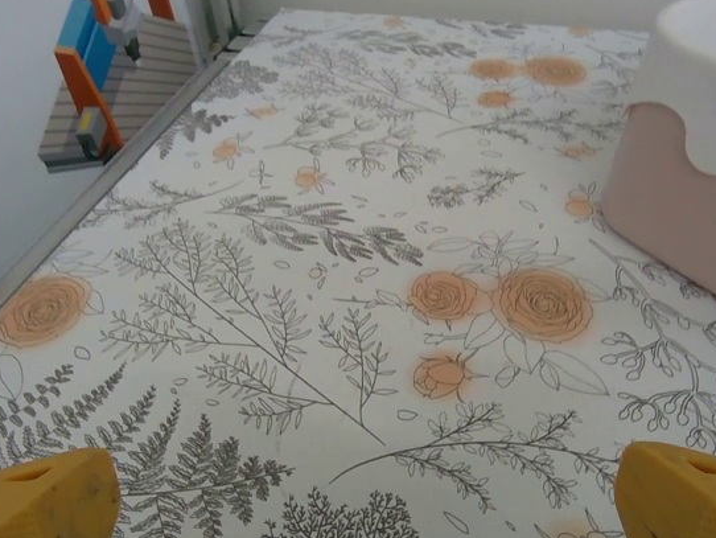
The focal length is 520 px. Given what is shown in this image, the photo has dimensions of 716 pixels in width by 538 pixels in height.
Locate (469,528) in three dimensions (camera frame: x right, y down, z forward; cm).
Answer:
(3.4, 8.0, 15.9)

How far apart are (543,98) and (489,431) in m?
0.23

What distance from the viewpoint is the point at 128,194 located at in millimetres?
281

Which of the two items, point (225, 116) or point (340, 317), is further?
point (225, 116)

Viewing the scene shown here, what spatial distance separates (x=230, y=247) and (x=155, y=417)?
8.9 cm

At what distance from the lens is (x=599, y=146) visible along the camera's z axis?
28.8 cm

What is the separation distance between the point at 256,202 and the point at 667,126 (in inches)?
7.30

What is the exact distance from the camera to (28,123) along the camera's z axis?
31.9cm

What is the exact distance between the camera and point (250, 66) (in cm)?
37.5

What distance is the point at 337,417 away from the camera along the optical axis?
0.19 metres

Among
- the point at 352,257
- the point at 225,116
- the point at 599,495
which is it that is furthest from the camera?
the point at 225,116

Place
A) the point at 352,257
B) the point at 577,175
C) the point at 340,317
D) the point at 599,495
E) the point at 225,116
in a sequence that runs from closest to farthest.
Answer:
1. the point at 599,495
2. the point at 340,317
3. the point at 352,257
4. the point at 577,175
5. the point at 225,116

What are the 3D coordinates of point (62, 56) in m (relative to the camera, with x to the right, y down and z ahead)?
(-0.192, -0.138, 0.336)

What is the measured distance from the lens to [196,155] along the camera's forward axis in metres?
0.30

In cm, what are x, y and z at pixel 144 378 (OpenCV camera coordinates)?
(-8.4, 4.3, 20.1)

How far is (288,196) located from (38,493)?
21.1 cm

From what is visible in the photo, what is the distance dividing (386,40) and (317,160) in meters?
0.15

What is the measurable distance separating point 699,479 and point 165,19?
467 mm

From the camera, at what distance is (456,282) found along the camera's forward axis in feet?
0.74

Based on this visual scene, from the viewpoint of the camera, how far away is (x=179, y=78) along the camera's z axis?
1.460 feet

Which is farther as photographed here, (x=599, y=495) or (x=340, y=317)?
(x=340, y=317)

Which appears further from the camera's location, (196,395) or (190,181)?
(190,181)

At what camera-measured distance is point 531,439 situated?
0.581 feet
